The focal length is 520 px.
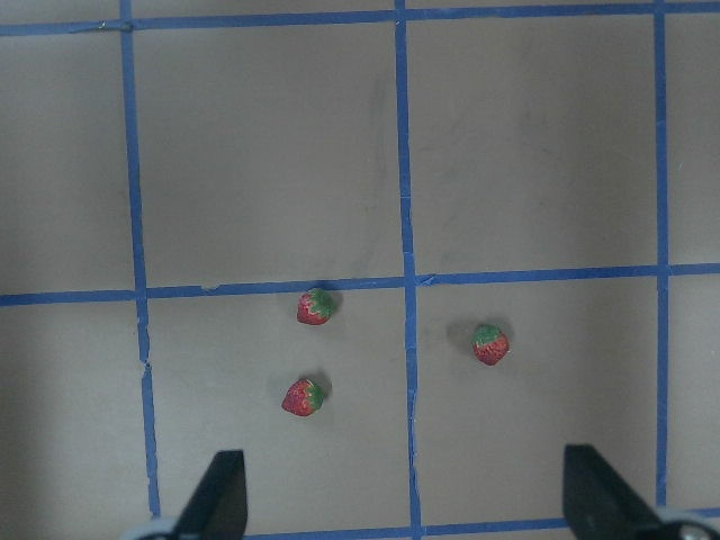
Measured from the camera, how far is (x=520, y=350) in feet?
1.59

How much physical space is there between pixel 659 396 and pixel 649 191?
0.632 feet

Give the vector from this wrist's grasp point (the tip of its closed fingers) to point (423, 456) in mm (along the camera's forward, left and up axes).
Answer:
(327, -46, -115)

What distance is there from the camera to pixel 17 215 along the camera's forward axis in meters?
0.46

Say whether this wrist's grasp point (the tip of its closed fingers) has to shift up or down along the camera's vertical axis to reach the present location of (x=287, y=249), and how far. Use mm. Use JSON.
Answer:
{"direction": "up", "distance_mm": 78}

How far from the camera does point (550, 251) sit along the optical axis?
1.576 feet

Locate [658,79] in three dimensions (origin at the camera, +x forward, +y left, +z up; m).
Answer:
(0.471, -0.269, 0.175)

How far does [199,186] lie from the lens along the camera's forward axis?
0.47 metres

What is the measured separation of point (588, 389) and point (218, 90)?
1.428ft

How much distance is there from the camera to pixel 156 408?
476 mm

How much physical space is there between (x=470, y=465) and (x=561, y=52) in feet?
1.27

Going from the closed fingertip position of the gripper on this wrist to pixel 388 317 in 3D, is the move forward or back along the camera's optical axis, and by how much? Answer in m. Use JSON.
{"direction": "forward", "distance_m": 0.320}

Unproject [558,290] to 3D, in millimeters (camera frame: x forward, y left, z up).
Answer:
(483, -182, -18)

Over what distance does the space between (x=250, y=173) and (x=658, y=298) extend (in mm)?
393

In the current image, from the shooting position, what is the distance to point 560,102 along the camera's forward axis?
471 millimetres

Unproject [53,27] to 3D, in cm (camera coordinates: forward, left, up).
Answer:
(45.3, 26.9, 21.3)

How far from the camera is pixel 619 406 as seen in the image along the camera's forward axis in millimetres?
491

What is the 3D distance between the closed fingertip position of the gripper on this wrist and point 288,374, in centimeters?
33.1

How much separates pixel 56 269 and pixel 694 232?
22.91 inches

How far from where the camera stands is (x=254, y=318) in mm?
476

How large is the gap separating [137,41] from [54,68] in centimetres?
7.7

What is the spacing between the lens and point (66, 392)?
0.47 meters
